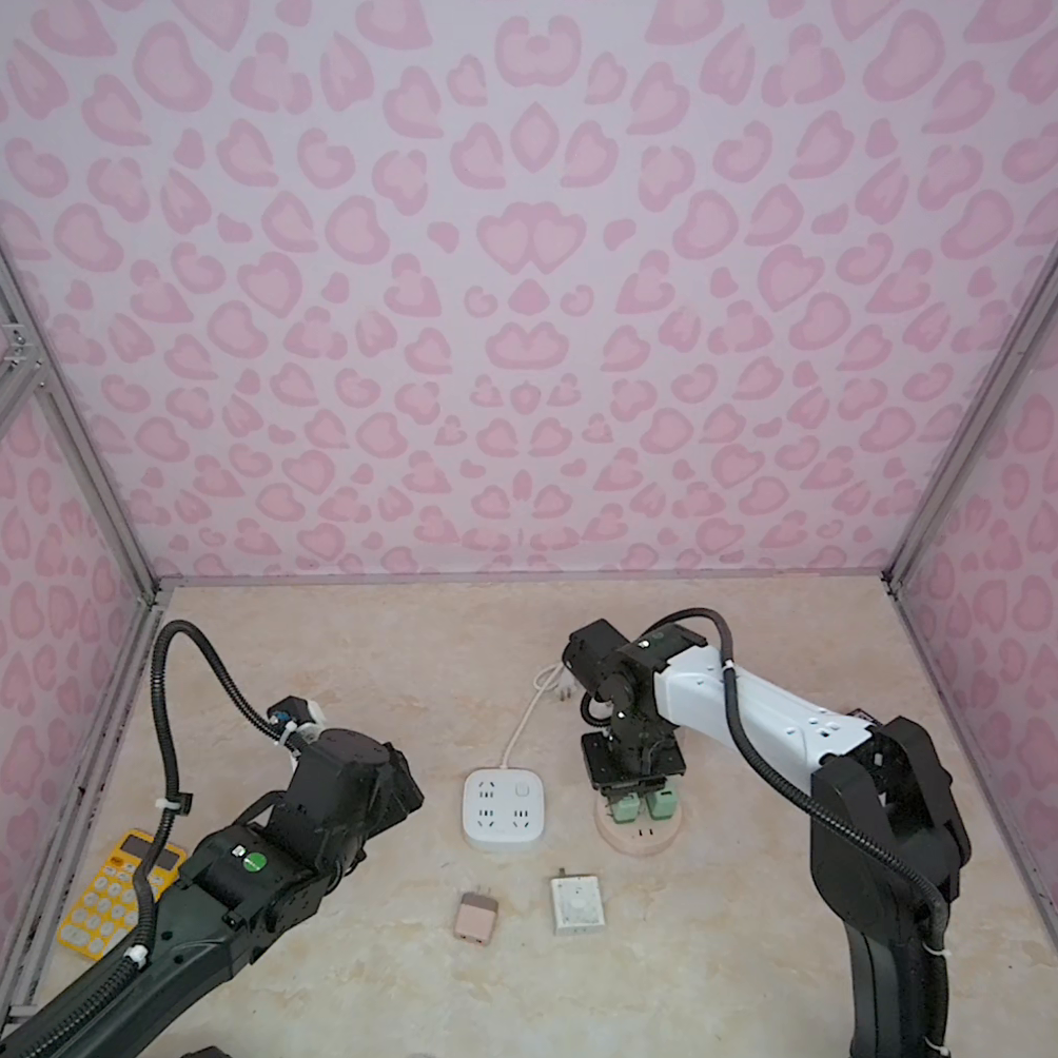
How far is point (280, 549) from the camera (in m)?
1.23
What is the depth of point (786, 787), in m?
0.51
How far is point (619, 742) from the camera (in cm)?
80.1
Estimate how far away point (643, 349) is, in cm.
99.0
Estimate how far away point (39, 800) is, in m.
1.00
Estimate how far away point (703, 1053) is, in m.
0.81
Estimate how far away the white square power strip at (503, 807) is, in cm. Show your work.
Opposite edges: (461, 807), (545, 807)
Real size ≈ 10.2 cm
Size in pixels = 545 − 461 = 84 px
Focal length ≈ 790 px
Depth = focal length × real size ÷ size in pixels = 790 × 10.2 ÷ 84 = 95.9 cm
